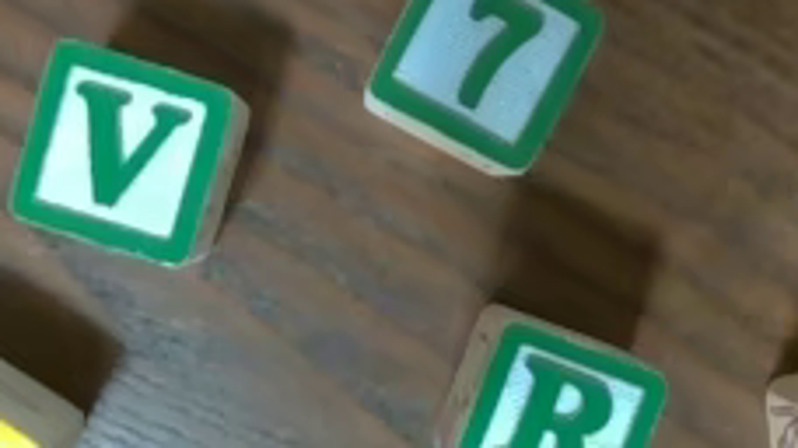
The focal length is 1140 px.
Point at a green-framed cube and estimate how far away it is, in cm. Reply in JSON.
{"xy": [474, 82], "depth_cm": 18.3}
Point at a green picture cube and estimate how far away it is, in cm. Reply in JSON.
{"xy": [551, 411], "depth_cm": 19.0}
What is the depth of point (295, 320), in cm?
21.6
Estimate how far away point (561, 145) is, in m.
0.21
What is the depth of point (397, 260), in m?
0.22
